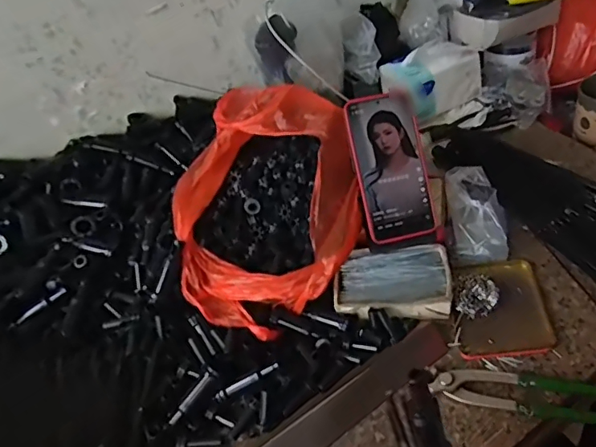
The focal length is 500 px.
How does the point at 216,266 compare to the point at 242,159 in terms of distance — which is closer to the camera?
the point at 216,266

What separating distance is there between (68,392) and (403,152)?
15.94 inches

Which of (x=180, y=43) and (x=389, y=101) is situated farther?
(x=180, y=43)

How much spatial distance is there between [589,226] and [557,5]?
48.7 centimetres

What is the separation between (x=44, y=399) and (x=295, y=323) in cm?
23.4

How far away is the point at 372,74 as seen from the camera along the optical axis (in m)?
0.787

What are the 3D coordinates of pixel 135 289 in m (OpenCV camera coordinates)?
(-0.176, 0.072, 0.628)

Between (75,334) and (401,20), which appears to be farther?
(401,20)

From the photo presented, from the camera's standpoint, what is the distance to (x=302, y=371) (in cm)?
52.8

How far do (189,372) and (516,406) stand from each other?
320mm

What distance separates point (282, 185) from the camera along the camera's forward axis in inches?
24.48

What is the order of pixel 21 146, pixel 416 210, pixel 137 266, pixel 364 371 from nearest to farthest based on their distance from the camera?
1. pixel 364 371
2. pixel 416 210
3. pixel 137 266
4. pixel 21 146

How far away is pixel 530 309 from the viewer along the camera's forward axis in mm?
528

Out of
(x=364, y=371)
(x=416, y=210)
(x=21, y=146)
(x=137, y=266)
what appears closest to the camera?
(x=364, y=371)

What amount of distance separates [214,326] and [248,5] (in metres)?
0.498

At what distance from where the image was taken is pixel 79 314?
1.984 feet

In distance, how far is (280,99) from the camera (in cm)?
59.8

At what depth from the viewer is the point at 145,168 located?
771 mm

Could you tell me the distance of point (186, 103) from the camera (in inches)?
32.53

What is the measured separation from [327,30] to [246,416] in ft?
1.749

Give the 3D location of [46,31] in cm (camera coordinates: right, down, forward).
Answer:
(-31.0, -24.8, 70.5)

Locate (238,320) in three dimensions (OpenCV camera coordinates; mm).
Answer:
(-55, 98, 547)

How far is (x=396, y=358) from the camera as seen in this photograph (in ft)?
1.677
